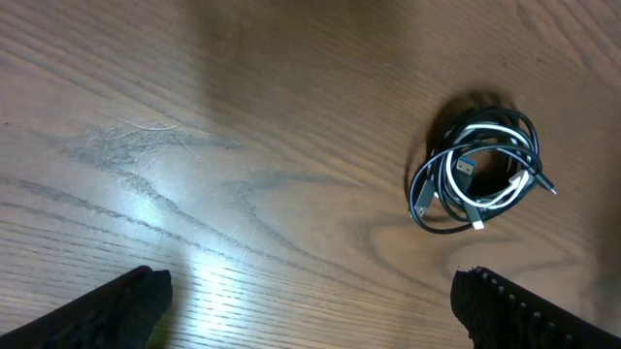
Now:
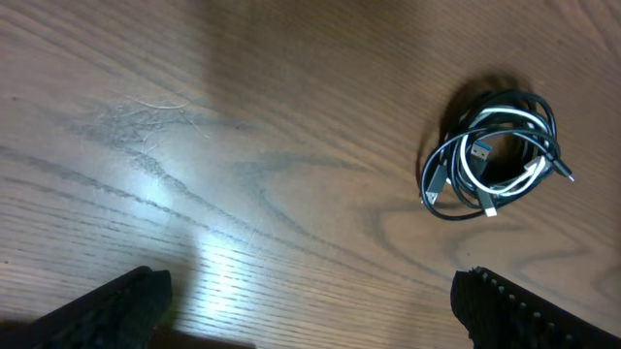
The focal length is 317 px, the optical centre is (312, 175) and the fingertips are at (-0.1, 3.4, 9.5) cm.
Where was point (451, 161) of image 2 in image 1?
[438, 176]
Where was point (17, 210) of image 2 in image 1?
[7, 233]
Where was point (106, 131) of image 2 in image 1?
[97, 153]
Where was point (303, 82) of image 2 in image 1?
[291, 103]
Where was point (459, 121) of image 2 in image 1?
[444, 137]
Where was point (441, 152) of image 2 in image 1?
[428, 167]
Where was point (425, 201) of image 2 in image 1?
[414, 215]
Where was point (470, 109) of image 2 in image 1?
[455, 125]
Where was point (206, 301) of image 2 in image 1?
[198, 320]
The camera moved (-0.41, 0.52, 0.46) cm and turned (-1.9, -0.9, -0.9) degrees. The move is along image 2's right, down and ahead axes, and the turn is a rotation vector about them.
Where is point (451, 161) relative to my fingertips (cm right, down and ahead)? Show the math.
Same point in image 1: (438, 176)
Lens distortion: small
Without the rotation = (438, 176) rotated by (1.9, 0.9, 0.9) degrees = (444, 167)
Parallax in x = 444 − 451 = -7 px, too small to triangulate
Depth by eye ≈ 25.1 cm
Right of the camera = (x − centre x) × depth / focal length = (451 − 312) × 25.1 / 317 = 11.0 cm
Down from the camera = (y − centre y) × depth / focal length = (161 − 175) × 25.1 / 317 = -1.1 cm
From the fingertips = (right, down, depth) − fingertips = (11.0, -1.1, 25.1) − (-0.1, 3.4, 9.5) = (11.1, -4.5, 15.6) cm
Would closing now pinch that exact spot? no
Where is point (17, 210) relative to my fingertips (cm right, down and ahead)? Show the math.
Same point in image 1: (7, 233)
Lens distortion: small
Without the rotation = (7, 233) rotated by (1.9, 0.9, 0.9) degrees = (17, 217)
Parallax in y = 217 − 210 = 7 px, too small to triangulate
Depth by eye ≈ 20.7 cm
Right of the camera ≈ -19.6 cm
Down from the camera ≈ 2.4 cm
From the fingertips = (right, down, depth) − fingertips = (-19.6, 2.4, 20.7) − (-0.1, 3.4, 9.5) = (-19.5, -1.0, 11.2) cm
Would closing now pinch that exact spot? no
